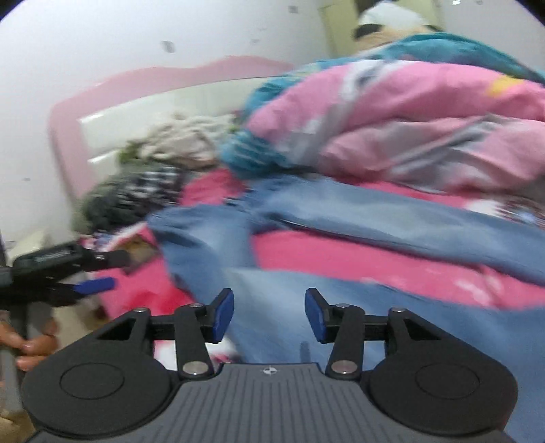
Query: Checking: how far is the pink headboard seen at column 68, row 122 from my camera right now, in meters?
Result: 0.688 m
Query: If you measured straight from the pink headboard seen at column 68, row 122 to the point at column 226, row 86 with a ruler, what would you get, in meters?
Result: 0.754 m
Query: Range to the point at column 216, row 53, in meters?
Result: 1.082 m
